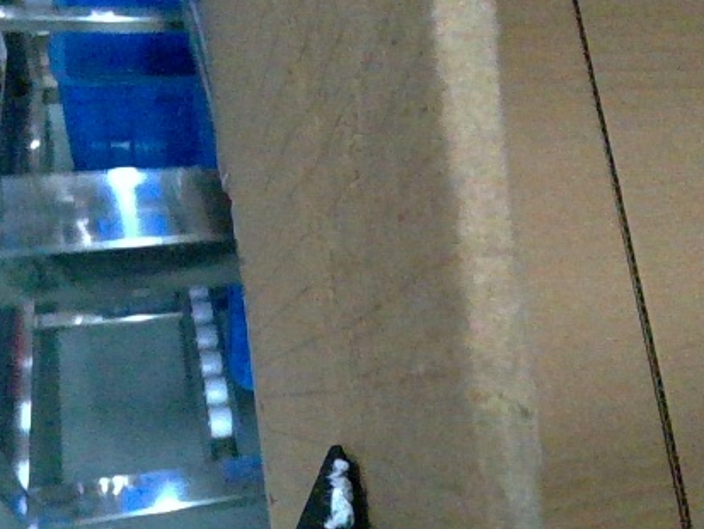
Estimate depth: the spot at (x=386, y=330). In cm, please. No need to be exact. 7 centimeters
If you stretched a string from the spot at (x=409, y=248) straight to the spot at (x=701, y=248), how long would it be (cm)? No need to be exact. 27 centimeters
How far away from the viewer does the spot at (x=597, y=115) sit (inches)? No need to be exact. 12 inches
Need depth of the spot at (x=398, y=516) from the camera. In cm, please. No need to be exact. 7 centimeters
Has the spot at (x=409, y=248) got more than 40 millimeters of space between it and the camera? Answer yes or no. Yes
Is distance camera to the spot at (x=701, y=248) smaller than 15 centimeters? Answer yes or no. No
